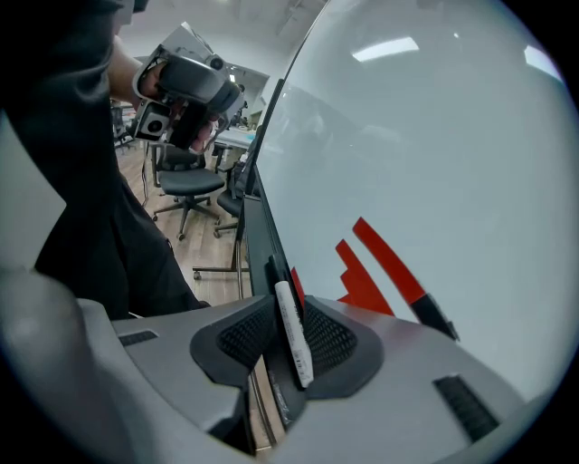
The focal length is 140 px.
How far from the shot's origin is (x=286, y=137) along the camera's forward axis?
0.239m

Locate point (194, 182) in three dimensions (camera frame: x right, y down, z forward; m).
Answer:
(-0.762, -0.381, 0.942)

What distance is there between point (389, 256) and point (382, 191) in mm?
42

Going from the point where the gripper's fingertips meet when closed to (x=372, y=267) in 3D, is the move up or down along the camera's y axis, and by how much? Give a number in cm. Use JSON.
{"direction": "up", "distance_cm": 2.9}

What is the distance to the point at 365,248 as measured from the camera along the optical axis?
3.36 inches

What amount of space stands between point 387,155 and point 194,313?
154 millimetres

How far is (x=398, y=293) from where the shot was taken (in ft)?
0.199

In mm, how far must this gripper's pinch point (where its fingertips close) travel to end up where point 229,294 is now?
953

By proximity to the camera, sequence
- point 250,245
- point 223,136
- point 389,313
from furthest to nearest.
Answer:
1. point 223,136
2. point 250,245
3. point 389,313

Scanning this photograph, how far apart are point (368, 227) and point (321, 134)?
12.7 cm

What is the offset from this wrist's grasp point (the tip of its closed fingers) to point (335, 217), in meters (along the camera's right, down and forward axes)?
(0.046, -0.063, 0.009)

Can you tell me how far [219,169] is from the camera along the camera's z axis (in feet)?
2.848

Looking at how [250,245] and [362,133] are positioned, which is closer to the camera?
[362,133]

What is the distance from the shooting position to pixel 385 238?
74mm

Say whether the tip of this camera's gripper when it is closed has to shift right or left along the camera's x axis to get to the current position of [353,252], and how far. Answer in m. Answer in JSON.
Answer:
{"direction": "right", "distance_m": 0.053}

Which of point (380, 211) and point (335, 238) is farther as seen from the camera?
point (335, 238)

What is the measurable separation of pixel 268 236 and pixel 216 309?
14.9 cm

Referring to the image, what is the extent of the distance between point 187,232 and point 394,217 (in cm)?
146.6

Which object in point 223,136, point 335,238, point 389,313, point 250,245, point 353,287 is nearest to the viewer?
point 389,313

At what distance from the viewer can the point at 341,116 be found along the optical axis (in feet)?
0.374

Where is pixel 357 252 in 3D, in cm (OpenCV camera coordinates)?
(4.8, 1.6, 9.1)

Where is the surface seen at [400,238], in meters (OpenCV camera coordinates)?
(0.063, 0.005, 0.066)

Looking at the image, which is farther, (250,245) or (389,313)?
(250,245)

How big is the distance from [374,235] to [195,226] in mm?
1509

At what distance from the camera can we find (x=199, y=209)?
1316 mm

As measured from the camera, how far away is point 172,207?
1.184 meters

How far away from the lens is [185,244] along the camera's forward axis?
102.1 cm
